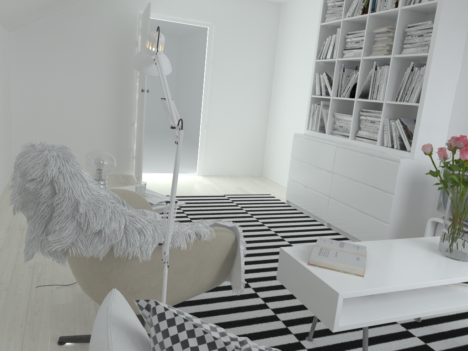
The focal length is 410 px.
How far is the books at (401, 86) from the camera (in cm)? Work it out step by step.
Edges: (409, 68), (395, 101)
Actual size: about 29.8 cm
Size in the image = sqrt((409 - 395)^2 + (101 - 68)^2) = 36 px
Depth = focal length * actual size / size in the image = 410 * 29.8 / 36 = 339.4 cm
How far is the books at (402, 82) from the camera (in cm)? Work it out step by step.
Edges: (409, 67), (396, 101)
Actual size: about 29.8 cm
Size in the image = sqrt((409 - 396)^2 + (101 - 67)^2) = 36 px
Depth = focal length * actual size / size in the image = 410 * 29.8 / 36 = 339.4 cm
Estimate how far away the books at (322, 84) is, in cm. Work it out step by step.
Edges: (322, 74), (323, 95)
Actual size: about 23.4 cm
Size in the image = sqrt((323 - 322)^2 + (95 - 74)^2) = 21 px
Depth = focal length * actual size / size in the image = 410 * 23.4 / 21 = 456.9 cm
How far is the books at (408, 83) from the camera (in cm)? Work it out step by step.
Edges: (415, 68), (404, 101)
Actual size: about 29.4 cm
Size in the image = sqrt((415 - 404)^2 + (101 - 68)^2) = 35 px
Depth = focal length * actual size / size in the image = 410 * 29.4 / 35 = 344.4 cm
